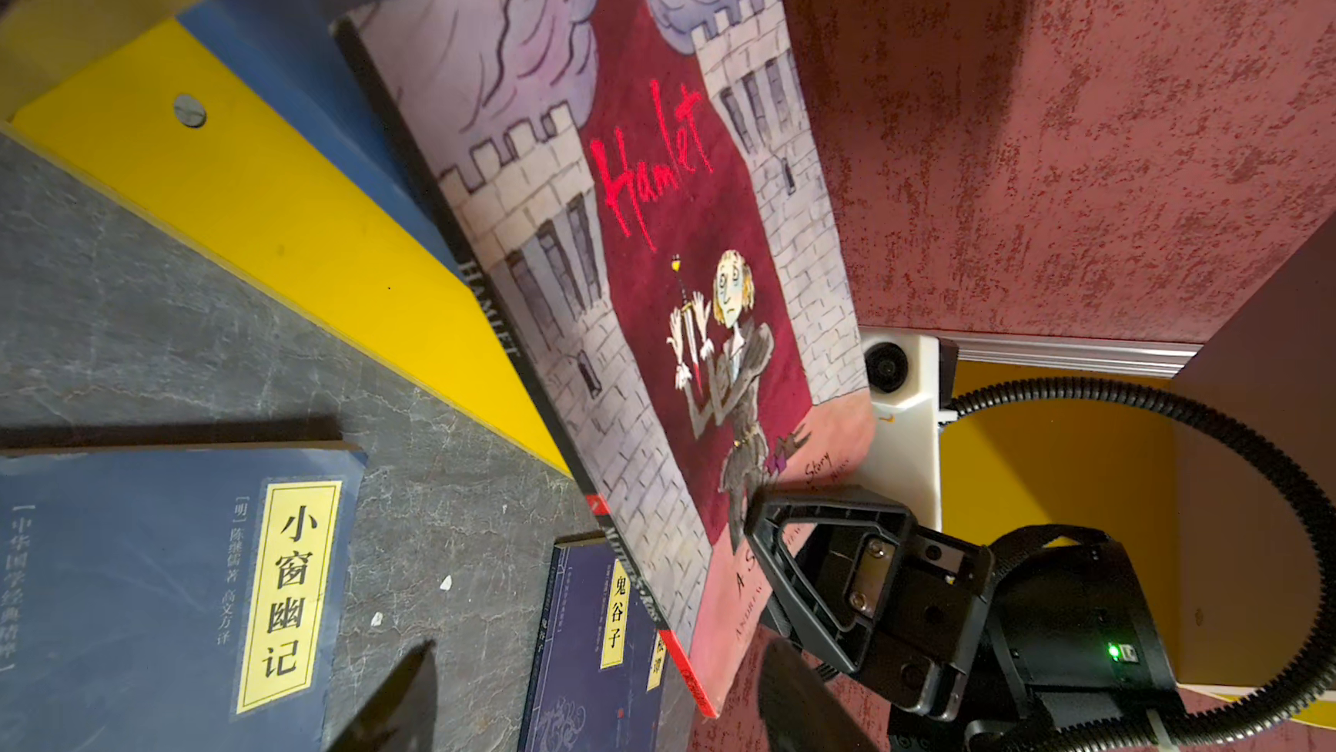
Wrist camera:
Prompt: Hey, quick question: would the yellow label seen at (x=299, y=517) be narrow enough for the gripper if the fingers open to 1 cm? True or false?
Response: False.

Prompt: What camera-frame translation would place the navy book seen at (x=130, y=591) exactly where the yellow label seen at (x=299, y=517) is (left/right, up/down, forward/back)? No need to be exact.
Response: 3 cm to the right, 1 cm up, 4 cm forward.

